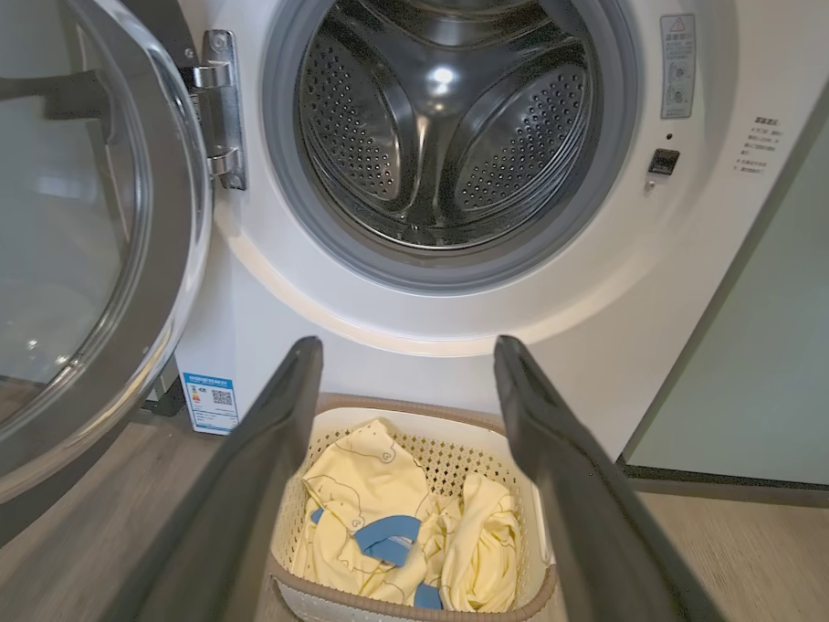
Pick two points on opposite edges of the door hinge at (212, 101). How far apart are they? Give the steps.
Physical size ≈ 13.6 cm
Edge pixels: (204, 33), (224, 187)
Apparent size = √((224 − 204)² + (187 − 33)²) = 155 px
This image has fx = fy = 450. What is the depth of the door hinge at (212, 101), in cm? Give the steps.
Distance = focal length × physical size / apparent size = 450 × 13.6 / 155 = 39.5 cm
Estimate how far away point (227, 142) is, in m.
0.41
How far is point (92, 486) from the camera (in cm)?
60.6
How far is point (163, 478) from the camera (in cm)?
62.4
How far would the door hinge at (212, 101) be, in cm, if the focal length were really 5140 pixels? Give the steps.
Distance = focal length × physical size / apparent size = 5140 × 13.6 / 155 = 451.0 cm
